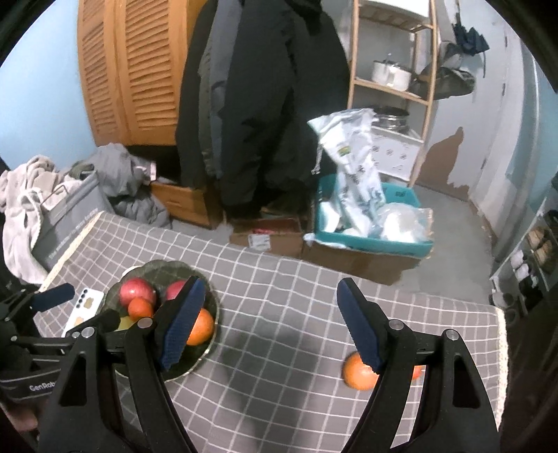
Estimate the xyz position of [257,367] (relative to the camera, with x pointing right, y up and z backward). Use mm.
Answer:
(-19, -210, -267)

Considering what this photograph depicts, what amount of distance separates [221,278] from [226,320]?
90 millimetres

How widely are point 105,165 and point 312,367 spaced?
93.7cm

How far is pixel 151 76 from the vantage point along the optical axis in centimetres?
54.6

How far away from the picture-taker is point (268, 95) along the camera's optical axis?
1.520 ft

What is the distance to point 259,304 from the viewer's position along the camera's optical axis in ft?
1.137

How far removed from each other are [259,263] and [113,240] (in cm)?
39.8

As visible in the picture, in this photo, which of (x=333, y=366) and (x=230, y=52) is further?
(x=230, y=52)

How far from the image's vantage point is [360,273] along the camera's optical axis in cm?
59.6

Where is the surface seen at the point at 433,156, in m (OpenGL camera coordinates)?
(1.233, 0.521, -1.215)

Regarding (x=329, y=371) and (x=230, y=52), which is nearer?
(x=329, y=371)

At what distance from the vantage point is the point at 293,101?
1.635ft

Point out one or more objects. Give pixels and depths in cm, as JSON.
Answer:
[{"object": "grey checked tablecloth", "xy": [279, 279], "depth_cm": 38.3}]

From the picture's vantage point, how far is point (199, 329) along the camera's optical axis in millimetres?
263

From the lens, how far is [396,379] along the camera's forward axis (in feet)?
0.144

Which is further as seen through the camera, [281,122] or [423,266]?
[423,266]

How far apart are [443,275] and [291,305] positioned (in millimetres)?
961

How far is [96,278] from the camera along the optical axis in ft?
1.257
